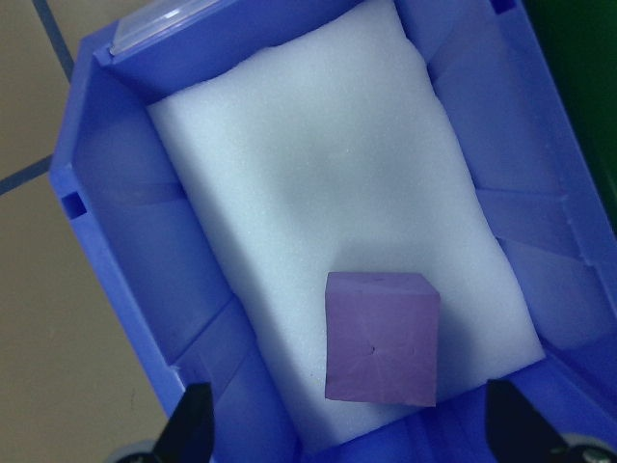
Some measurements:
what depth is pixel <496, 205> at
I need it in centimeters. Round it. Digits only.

25

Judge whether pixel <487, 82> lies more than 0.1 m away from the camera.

Yep

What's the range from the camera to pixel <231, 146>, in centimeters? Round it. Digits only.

29

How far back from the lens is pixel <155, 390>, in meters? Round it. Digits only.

0.20

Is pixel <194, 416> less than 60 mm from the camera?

Nope

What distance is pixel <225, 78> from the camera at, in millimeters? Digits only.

284

